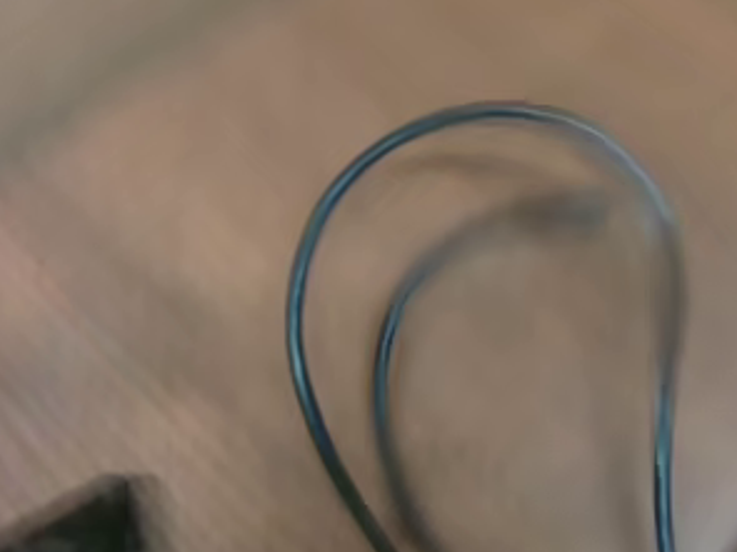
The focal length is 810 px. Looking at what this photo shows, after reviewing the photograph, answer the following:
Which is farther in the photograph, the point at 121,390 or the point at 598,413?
the point at 121,390

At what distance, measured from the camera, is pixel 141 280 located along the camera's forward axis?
0.314m

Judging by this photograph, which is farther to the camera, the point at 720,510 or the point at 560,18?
the point at 560,18

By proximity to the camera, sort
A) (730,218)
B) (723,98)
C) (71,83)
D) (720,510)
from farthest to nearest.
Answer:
(71,83) → (723,98) → (730,218) → (720,510)

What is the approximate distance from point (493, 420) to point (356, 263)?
0.253ft

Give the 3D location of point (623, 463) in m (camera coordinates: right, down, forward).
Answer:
(0.084, 0.062, 0.261)

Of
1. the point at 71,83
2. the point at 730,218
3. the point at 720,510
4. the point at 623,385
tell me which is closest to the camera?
the point at 720,510

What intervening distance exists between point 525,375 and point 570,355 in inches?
0.68

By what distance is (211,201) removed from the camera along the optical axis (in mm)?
324

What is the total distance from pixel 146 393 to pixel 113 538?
0.207 meters

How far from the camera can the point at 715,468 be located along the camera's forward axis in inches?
10.08

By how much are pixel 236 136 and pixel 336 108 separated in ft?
0.133

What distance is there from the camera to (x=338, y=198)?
12.50 inches

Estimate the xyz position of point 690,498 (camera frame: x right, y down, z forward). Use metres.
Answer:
(0.104, 0.073, 0.254)

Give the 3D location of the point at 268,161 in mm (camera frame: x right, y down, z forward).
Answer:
(-38, -45, 329)

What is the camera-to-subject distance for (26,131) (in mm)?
345

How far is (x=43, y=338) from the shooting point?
0.309m

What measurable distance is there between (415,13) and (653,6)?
0.105 m

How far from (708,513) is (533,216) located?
0.402 ft

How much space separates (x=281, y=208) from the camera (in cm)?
31.9

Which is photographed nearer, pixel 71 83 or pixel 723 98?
pixel 723 98

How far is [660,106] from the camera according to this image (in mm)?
317

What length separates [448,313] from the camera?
0.292 metres
